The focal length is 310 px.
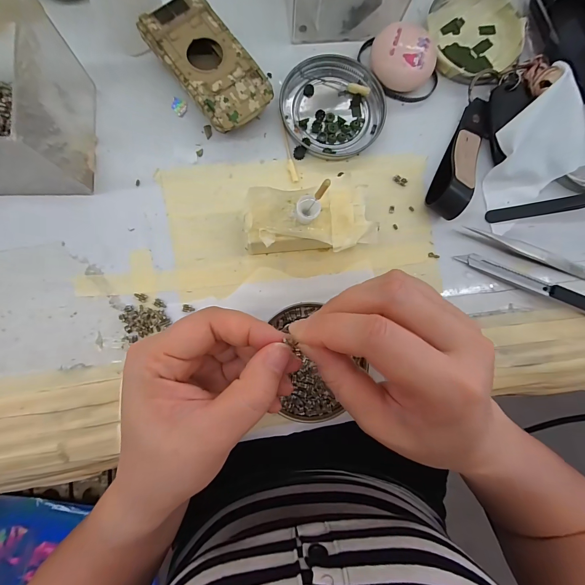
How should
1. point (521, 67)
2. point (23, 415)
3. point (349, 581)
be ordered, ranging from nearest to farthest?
point (349, 581), point (23, 415), point (521, 67)

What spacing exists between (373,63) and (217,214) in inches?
6.48

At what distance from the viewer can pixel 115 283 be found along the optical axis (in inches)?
8.56

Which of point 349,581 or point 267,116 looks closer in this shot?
point 349,581

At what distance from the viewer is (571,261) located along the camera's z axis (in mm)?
240

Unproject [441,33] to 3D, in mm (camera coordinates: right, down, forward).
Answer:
(122, -212, 250)

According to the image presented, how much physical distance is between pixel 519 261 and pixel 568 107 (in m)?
0.12

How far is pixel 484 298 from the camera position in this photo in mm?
235

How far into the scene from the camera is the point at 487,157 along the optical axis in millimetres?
239

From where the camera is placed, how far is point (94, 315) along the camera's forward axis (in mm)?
213

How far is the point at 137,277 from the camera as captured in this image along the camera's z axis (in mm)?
218

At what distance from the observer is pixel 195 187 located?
22.6cm

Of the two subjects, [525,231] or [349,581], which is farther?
[525,231]

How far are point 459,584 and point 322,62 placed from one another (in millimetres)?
357

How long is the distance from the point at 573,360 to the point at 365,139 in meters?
0.23

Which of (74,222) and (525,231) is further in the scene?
(525,231)

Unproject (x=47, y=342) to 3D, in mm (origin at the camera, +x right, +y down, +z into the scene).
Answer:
(-168, 34, 209)

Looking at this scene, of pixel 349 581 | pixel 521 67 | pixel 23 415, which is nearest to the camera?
pixel 349 581

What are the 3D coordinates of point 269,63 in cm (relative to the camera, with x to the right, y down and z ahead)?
(-1.8, -17.8, 23.8)

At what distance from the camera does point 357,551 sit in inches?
7.52

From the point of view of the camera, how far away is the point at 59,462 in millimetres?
197

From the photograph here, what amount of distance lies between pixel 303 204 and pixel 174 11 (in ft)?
0.55

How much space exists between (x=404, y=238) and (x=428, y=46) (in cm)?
14.0
